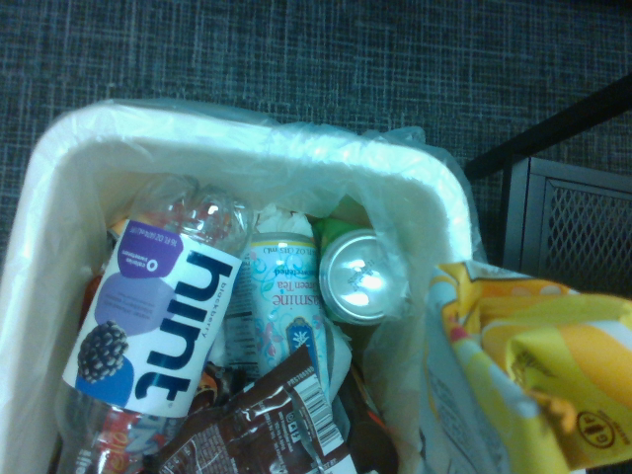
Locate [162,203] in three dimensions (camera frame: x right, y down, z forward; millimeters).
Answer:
(-89, -16, 344)

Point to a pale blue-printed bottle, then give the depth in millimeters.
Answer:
(281, 307), 382 millimeters

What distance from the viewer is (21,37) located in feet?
2.25

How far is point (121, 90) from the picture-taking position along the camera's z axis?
70.0 centimetres

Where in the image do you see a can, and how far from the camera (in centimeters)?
[362,276], 37.4 centimeters

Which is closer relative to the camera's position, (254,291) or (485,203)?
(254,291)

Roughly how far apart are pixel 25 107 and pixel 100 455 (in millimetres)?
486

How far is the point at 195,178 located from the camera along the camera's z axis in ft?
1.12

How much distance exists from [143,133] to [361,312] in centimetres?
16.9

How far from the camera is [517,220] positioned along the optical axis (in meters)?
0.69

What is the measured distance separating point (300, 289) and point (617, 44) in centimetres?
72.0

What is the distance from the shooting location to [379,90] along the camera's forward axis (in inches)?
31.11

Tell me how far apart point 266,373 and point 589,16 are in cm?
76.4

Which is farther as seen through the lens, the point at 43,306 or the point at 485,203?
the point at 485,203

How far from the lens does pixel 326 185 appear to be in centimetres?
34.6

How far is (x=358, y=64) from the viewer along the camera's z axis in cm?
78.6

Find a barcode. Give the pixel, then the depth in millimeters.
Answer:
(315, 406), 363 millimeters

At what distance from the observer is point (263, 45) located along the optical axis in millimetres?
746

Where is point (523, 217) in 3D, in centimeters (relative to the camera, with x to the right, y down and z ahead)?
(23.7, -1.6, 69.1)
